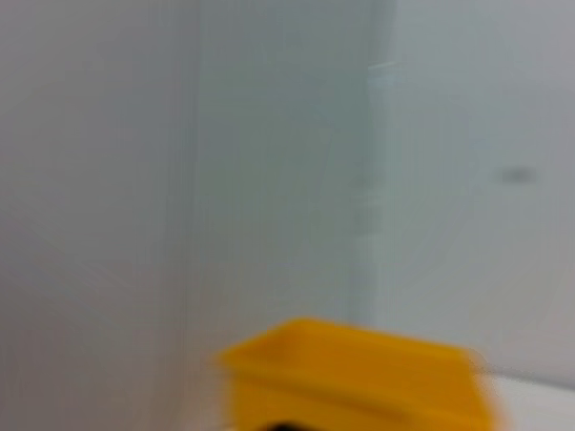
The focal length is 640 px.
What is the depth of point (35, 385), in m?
0.488
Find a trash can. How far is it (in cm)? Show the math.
Location: (351, 373)
Endpoints: (223, 374), (481, 374)
Apparent span = 481 - 223 = 258 px
Physical span: about 22.8 cm
Distance = focal length * physical span / apparent span = 640 * 22.8 / 258 = 56.6 cm
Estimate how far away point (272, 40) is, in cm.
69.3
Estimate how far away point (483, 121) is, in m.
0.840
